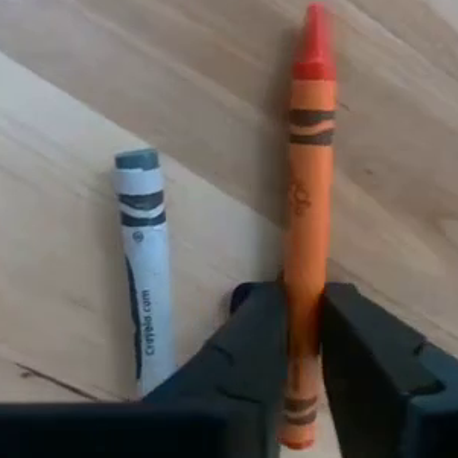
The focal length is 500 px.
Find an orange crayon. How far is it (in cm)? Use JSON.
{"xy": [314, 70], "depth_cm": 8.9}
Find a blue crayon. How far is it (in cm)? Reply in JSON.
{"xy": [137, 163], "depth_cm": 9.2}
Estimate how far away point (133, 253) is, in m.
0.096
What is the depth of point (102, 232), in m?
0.101
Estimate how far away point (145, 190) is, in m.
0.092
